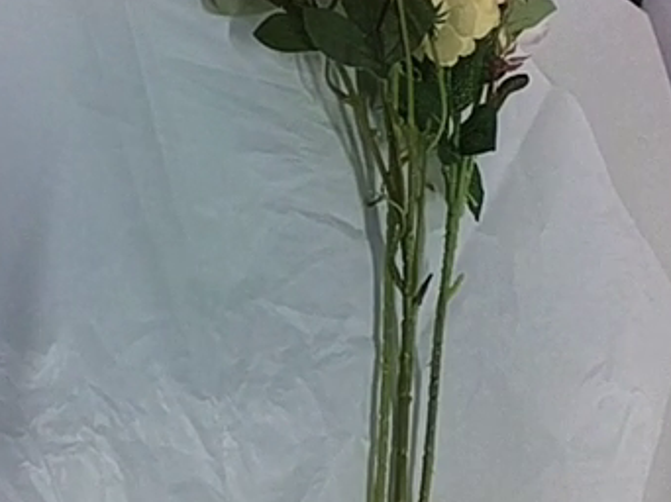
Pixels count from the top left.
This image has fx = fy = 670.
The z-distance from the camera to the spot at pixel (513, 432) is 14.7 inches.
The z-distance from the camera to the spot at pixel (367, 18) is 11.9 inches.
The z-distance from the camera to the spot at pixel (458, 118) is 14.3 inches.
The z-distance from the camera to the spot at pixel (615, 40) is 24.5 inches.
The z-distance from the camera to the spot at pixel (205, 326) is 10.6 inches.
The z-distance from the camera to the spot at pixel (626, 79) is 24.0 inches.
